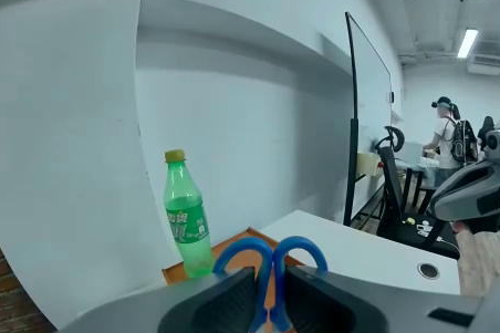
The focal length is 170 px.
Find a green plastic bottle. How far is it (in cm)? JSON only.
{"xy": [188, 225], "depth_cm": 24.0}
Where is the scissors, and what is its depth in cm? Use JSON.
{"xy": [271, 259], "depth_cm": 10.0}
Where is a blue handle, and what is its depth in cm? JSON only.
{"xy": [291, 242], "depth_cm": 10.0}
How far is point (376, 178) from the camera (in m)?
2.463
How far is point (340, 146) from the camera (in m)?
1.304
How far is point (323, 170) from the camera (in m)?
1.176
